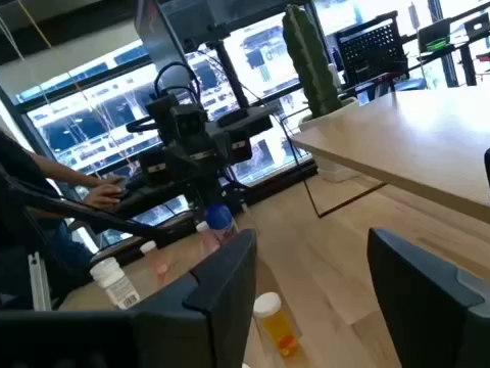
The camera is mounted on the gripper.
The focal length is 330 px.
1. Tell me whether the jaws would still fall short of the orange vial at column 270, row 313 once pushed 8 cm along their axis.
Yes.
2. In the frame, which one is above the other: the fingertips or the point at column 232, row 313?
The fingertips.
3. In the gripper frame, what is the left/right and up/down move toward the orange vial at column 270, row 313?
1.0 in to the left, 6.3 in down.
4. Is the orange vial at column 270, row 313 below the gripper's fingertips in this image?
Yes.
